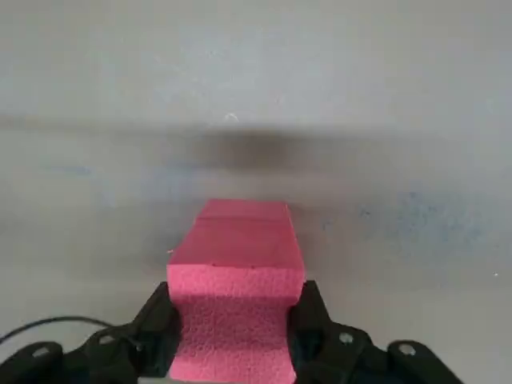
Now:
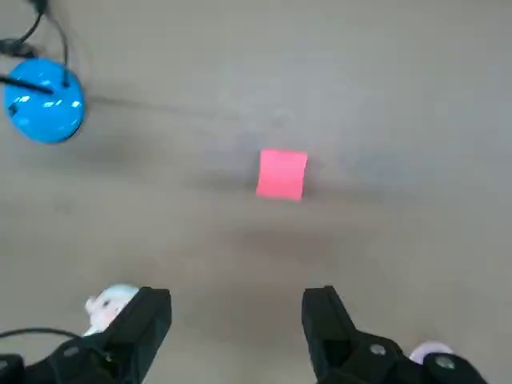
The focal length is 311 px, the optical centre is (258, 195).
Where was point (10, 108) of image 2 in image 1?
out of view
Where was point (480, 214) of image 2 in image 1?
out of view
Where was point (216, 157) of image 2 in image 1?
[104, 221]
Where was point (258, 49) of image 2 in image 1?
out of view
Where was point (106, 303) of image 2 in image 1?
out of view
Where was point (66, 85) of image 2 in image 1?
out of view
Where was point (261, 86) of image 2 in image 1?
[185, 67]
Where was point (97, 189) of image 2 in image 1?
out of view
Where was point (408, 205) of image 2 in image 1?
[494, 297]
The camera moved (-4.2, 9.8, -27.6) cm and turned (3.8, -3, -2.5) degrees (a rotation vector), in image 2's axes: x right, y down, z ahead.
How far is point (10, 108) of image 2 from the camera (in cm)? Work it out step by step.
Same point in image 1: out of view, so can't triangulate
Depth ≈ 52.2 cm
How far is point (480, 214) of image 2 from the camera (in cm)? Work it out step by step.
Same point in image 1: out of view, so can't triangulate
Depth ≈ 51.8 cm
